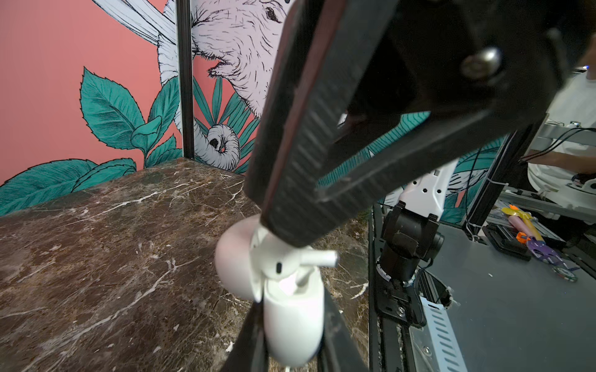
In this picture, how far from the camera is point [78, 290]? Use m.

0.308 m

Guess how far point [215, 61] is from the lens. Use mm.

757 mm

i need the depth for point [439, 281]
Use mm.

429 mm

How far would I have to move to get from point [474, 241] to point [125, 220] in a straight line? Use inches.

34.5 in

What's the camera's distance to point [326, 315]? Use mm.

77 mm

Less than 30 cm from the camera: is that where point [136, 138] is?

no

